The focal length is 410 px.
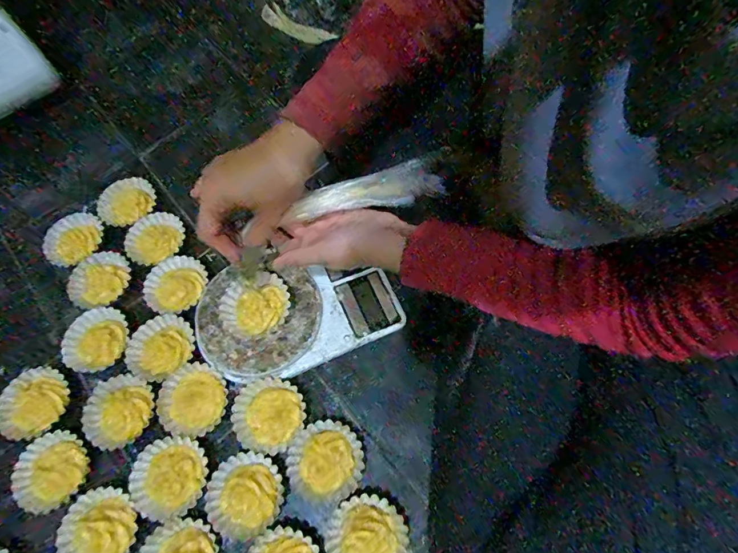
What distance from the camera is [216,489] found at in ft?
1.308

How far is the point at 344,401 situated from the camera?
0.438 metres

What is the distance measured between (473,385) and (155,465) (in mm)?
331

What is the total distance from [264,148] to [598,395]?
386mm

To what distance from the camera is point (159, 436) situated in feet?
1.386

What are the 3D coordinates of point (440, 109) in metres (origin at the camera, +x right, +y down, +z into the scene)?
(0.061, -0.141, 0.349)

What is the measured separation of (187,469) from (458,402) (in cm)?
28.1

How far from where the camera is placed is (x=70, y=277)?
503 millimetres

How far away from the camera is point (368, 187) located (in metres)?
0.377

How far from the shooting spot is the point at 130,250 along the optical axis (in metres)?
0.511

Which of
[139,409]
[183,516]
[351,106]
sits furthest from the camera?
[139,409]

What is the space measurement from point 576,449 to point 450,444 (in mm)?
117

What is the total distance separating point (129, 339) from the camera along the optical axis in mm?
462

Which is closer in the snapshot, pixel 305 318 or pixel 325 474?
pixel 325 474

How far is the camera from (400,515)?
38.2 cm

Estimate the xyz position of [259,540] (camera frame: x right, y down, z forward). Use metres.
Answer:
(-0.101, 0.243, 0.380)

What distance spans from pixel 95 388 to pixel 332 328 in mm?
261

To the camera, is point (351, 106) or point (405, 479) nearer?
point (351, 106)

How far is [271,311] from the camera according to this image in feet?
1.419

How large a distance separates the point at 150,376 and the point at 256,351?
12.3 centimetres

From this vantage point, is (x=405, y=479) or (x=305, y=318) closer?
(x=405, y=479)

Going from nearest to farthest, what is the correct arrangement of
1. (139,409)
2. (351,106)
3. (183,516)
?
(351,106)
(183,516)
(139,409)

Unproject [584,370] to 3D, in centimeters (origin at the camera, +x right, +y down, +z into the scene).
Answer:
(21.6, 9.4, 41.3)
